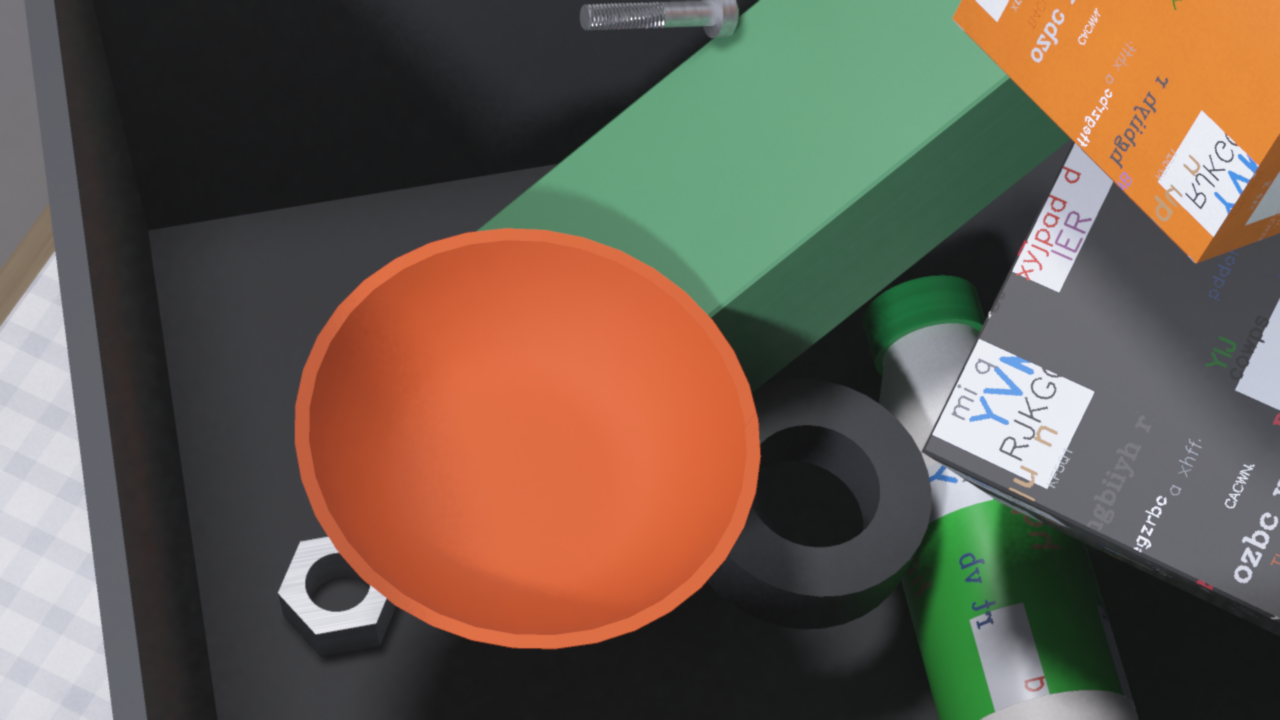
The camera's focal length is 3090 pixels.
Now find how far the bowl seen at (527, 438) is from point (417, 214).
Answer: 6.2 inches
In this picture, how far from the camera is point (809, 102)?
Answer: 27.5 inches
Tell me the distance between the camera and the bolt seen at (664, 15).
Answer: 27.6 inches
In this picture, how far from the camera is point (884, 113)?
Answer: 27.2 inches
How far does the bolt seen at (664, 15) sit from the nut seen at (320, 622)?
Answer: 6.8 inches
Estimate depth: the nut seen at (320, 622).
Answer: 29.7 inches
